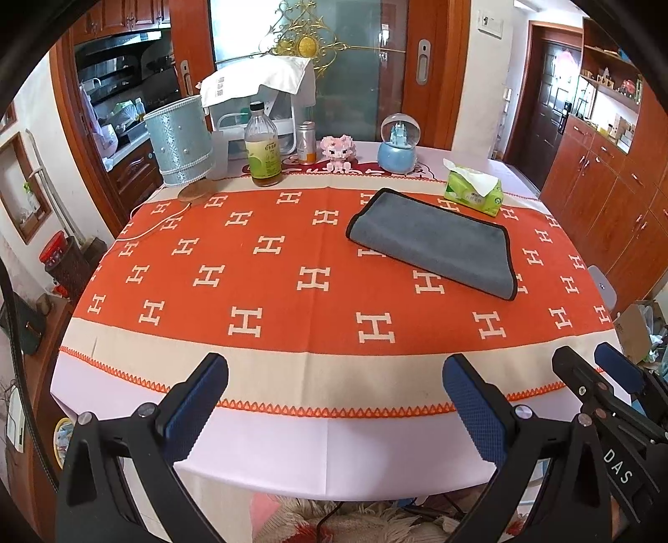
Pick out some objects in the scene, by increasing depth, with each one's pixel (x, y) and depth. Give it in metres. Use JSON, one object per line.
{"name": "orange tablecloth", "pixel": [306, 320], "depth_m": 0.335}
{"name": "light blue lamp", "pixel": [180, 138], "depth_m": 0.390}
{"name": "gray cloth", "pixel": [474, 253], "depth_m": 0.396}
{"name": "green tissue pack", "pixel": [480, 191], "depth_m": 0.440}
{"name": "plastic bottle", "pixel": [261, 137], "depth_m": 0.462}
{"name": "white towel", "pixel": [295, 75], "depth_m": 0.479}
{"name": "snow globe", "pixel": [401, 133], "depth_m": 0.530}
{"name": "pink toy figurine", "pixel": [339, 151], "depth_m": 0.569}
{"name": "silver can", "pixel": [306, 144], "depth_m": 0.583}

